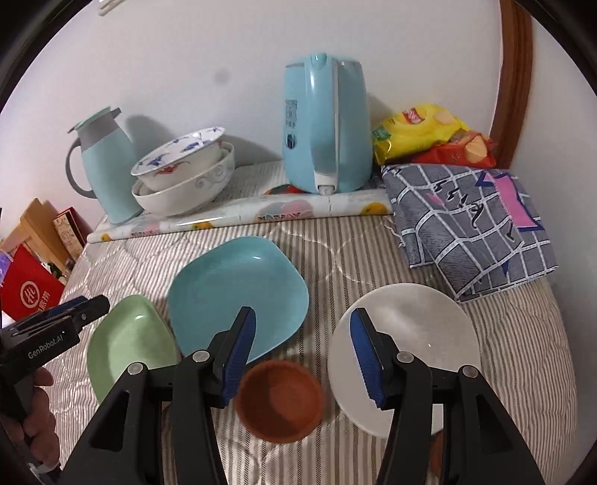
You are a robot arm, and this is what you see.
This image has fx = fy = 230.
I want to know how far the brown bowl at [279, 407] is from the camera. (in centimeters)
About 17.0 cm
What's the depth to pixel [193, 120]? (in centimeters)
About 36.6 cm
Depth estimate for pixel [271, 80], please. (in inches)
About 12.8 in
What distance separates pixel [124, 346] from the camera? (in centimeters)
About 20.1 cm
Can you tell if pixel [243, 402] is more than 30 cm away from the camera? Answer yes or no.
No
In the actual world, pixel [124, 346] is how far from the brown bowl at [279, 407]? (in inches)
About 8.0 in
